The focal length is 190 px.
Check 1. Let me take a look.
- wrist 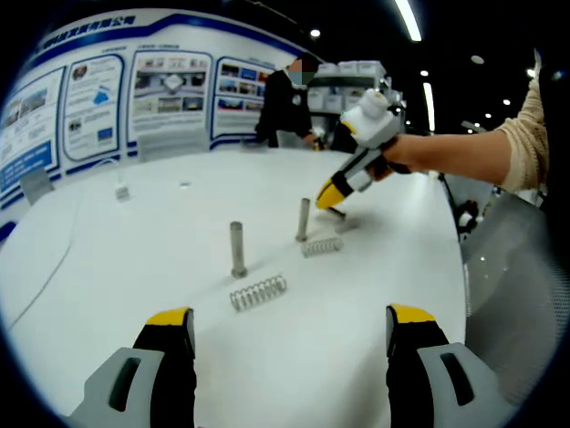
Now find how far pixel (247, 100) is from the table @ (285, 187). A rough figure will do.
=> 2.40 metres
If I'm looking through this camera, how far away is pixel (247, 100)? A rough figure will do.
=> 2.30 metres
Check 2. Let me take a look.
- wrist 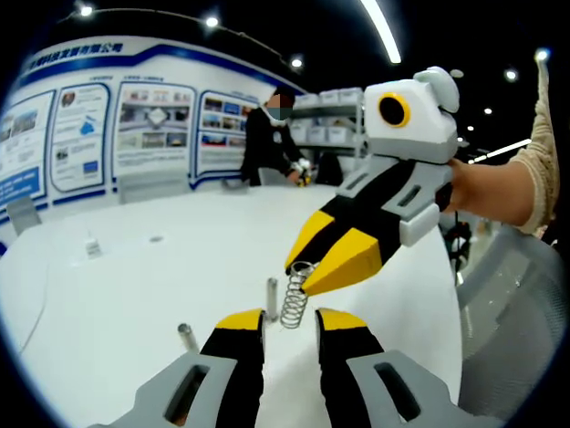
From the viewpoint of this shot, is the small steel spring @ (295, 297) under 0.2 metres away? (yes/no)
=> yes
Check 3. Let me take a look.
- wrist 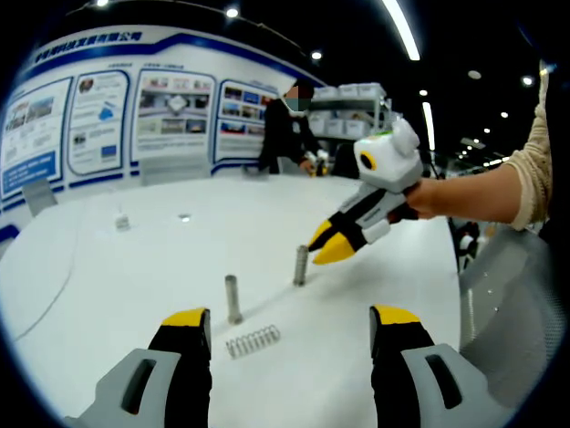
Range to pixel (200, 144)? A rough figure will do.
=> 2.04 metres
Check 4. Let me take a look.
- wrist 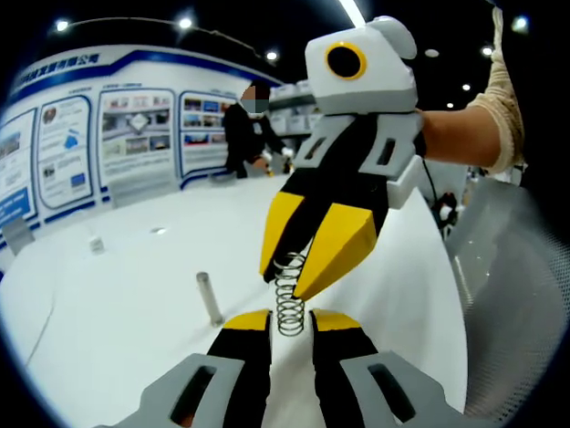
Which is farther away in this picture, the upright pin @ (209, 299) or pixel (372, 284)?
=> pixel (372, 284)
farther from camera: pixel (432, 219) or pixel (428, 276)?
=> pixel (432, 219)
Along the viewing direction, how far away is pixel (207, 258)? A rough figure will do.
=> 0.29 metres
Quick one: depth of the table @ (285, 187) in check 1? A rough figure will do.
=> 0.48 metres
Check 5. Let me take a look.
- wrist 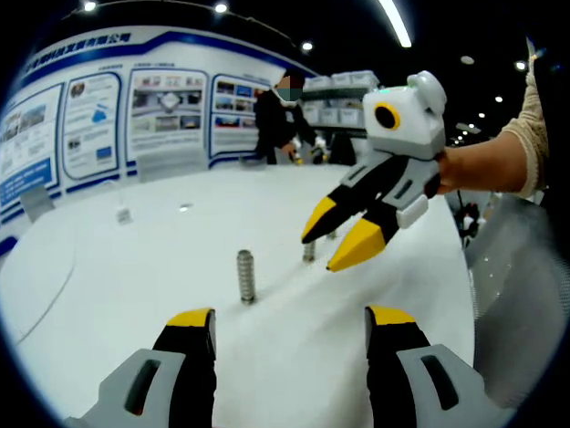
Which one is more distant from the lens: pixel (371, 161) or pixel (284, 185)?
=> pixel (284, 185)
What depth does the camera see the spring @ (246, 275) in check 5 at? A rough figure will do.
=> 0.17 metres
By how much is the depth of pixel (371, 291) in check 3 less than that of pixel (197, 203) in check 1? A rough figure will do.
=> 0.11 metres
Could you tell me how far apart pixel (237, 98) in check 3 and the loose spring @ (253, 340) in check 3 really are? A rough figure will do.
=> 2.69 metres
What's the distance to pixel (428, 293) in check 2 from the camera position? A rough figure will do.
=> 0.24 metres
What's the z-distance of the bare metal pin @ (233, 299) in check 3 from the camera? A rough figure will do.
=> 0.17 metres
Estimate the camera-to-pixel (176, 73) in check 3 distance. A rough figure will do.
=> 1.48 metres
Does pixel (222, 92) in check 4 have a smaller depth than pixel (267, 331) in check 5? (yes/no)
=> no
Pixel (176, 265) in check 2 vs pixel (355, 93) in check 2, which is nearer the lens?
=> pixel (176, 265) in check 2
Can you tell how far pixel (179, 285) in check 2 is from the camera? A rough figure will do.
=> 0.25 metres
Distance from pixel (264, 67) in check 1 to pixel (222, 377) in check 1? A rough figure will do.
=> 3.12 metres
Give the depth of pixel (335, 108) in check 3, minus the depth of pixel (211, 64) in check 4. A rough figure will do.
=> 0.71 metres
